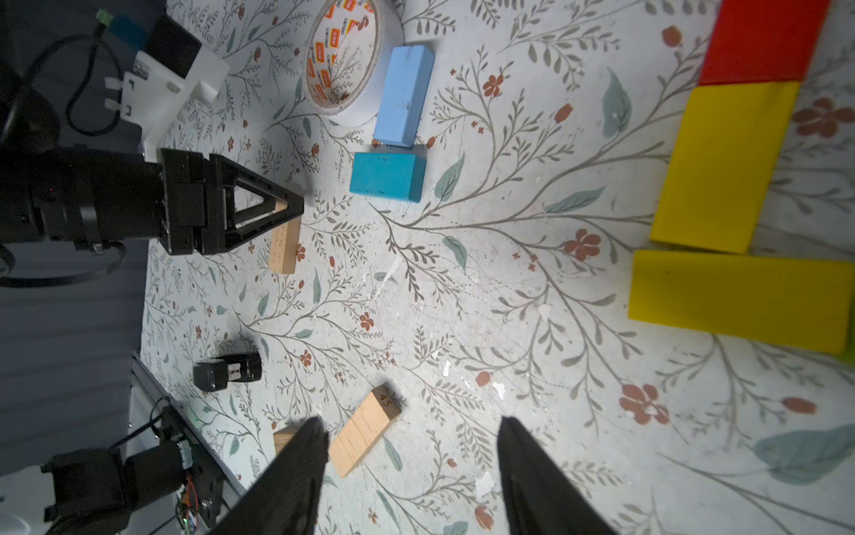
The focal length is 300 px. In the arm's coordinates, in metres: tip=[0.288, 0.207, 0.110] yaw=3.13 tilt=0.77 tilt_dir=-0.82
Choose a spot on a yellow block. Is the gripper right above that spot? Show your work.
Yellow block: at (726, 162)
Going straight down, the gripper lands at: (513, 362)
Error right in the picture ≈ 0.092 m
Error up in the picture ≈ 0.090 m
Picture right, in the arm's axes = (cos(yaw), sin(yaw)) = (cos(3.13), sin(3.13)) = (-1.000, 0.012)
Picture up, in the arm's axes = (-sin(yaw), cos(yaw)) = (-0.012, -1.000)
Move = error right · picture right + error up · picture up = 0.092 · (-1.000, 0.012) + 0.090 · (-0.012, -1.000) = (-0.093, -0.089) m
Target = tip + move = (0.288, 0.207) + (-0.093, -0.089) = (0.195, 0.118) m
Distance to move = √((-0.093)² + (-0.089)²) = 0.129 m
Lined up (within 0.02 m)? 0.129 ≥ 0.02, so no
